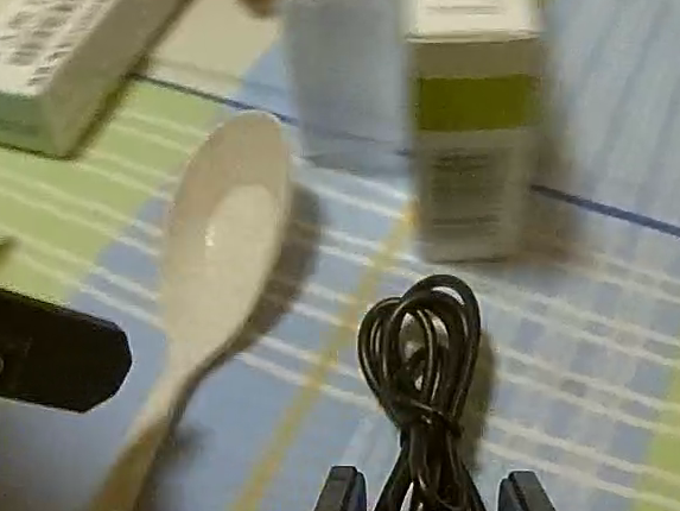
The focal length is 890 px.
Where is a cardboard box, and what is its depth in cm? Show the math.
Pixel: (469, 12)
Edge pixels: (403, 31), (537, 20)
Span in the image = √((537 - 403)² + (31 - 20)²) = 134 px
True span ≈ 2.6 cm
Distance = focal length × true span / span in the image = 890 × 2.6 / 134 = 17.3 cm
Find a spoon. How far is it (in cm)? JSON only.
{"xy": [226, 226], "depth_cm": 22.2}
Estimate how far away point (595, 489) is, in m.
0.180
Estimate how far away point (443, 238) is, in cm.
21.0
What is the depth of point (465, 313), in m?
0.189
